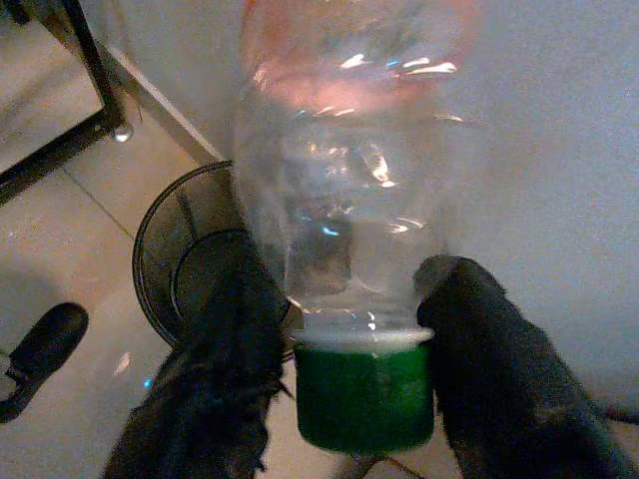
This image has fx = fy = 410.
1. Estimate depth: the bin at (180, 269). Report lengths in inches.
27.0
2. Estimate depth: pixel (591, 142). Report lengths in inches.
8.5
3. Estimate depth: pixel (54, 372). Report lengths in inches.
24.2
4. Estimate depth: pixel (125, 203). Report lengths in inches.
27.6
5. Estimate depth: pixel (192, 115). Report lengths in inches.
23.5
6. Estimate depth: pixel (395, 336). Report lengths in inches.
2.9
